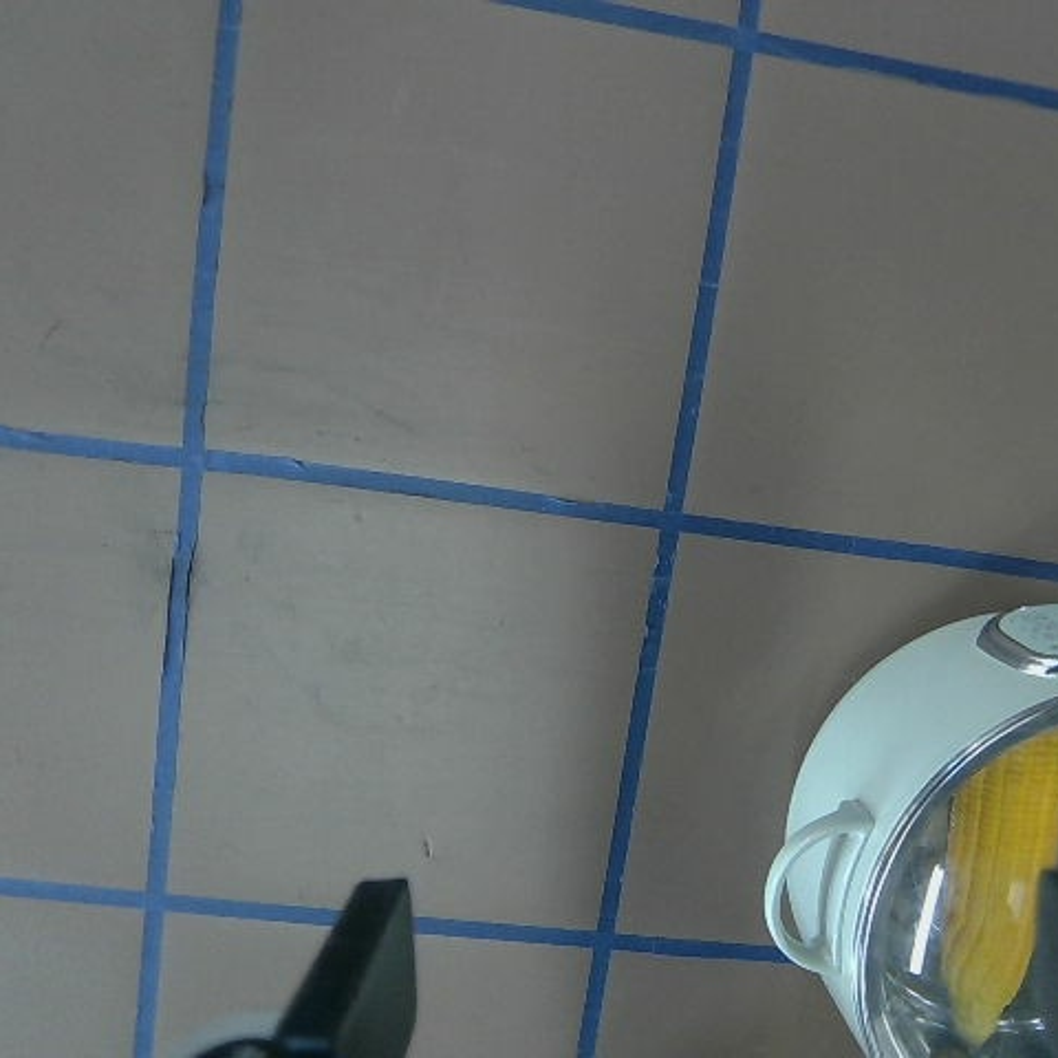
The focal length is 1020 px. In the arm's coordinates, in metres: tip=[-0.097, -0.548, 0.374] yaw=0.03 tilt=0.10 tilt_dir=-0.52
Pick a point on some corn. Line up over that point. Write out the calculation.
Corn: at (1010, 810)
Where the gripper would land: (598, 530)
Gap right in the picture ≈ 0.185 m
Gap up in the picture ≈ -0.122 m
Picture right, in the arm's axes = (cos(yaw), sin(yaw)) = (cos(0.03), sin(0.03)) = (1.000, 0.030)
Picture up, in the arm's axes = (-sin(yaw), cos(yaw)) = (-0.030, 1.000)
Move = gap right × picture right + gap up × picture up = 0.185 × (1.000, 0.030) + (-0.122) × (-0.030, 1.000) = (0.189, -0.116) m
Goal = tip + move = (-0.097, -0.548) + (0.189, -0.116) = (0.092, -0.664) m
Distance to move = √(0.189² + (-0.116)²) = 0.222 m
Lined up before moving (within 0.02 m)? 0.222 ≥ 0.02, so no
